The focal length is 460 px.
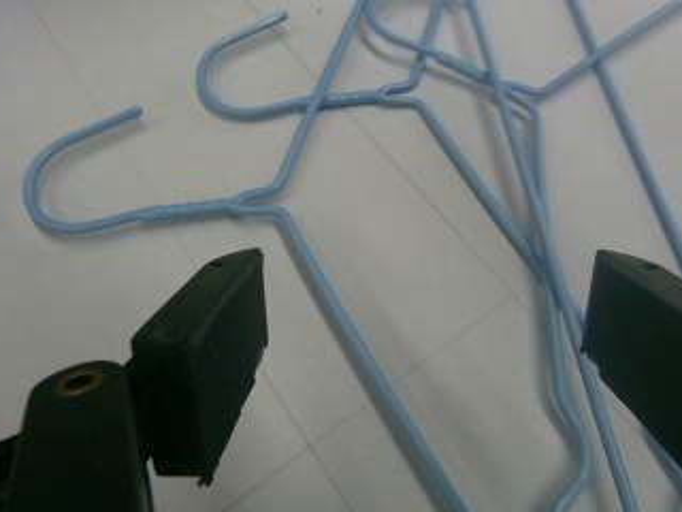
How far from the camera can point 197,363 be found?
6.8cm

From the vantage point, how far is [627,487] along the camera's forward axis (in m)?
0.14

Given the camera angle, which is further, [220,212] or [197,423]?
[220,212]

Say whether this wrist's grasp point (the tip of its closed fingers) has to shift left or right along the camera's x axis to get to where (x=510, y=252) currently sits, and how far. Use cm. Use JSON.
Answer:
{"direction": "right", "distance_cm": 5.0}

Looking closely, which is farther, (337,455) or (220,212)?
(220,212)

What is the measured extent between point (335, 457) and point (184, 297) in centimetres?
9.9

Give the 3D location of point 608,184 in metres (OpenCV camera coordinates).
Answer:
(0.119, -0.032, 0.196)

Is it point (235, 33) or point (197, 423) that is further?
point (235, 33)

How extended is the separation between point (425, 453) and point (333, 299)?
0.207ft

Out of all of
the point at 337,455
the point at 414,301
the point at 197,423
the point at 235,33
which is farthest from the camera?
the point at 235,33

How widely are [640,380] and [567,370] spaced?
0.09 metres

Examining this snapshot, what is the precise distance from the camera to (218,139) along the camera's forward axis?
0.695 ft

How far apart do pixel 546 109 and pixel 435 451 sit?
0.16 m

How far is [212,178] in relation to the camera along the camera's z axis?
0.666 feet

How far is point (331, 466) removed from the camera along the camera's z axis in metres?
0.15

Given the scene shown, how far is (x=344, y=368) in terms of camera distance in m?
0.17

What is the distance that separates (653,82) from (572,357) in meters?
0.16

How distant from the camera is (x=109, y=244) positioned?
0.627 feet

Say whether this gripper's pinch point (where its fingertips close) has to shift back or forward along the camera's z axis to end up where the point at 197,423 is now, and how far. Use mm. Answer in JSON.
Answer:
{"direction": "back", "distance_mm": 42}

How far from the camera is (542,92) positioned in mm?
218

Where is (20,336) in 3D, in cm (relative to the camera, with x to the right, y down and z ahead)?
(-11.5, 2.9, 17.7)

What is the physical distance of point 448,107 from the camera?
21.6 centimetres

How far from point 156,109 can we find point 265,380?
0.14 m

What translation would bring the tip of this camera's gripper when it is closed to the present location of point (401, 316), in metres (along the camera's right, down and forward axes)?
(0.004, 0.017, 0.063)

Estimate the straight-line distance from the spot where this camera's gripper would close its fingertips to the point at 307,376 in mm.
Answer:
73

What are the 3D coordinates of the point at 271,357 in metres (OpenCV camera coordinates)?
(-0.024, 0.036, 0.170)

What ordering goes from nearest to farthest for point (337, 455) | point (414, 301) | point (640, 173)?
point (337, 455) → point (414, 301) → point (640, 173)
